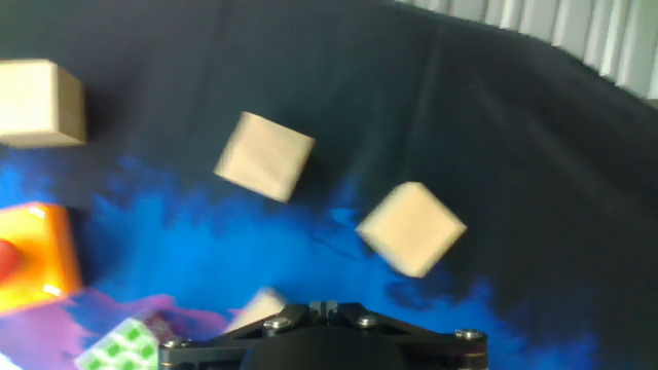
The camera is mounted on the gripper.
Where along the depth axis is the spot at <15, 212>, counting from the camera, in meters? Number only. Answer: 0.362
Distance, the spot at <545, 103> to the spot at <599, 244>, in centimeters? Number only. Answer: 15.4
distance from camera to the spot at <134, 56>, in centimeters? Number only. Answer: 44.5
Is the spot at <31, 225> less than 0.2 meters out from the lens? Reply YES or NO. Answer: NO
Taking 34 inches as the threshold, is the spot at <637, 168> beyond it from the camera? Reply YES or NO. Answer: NO
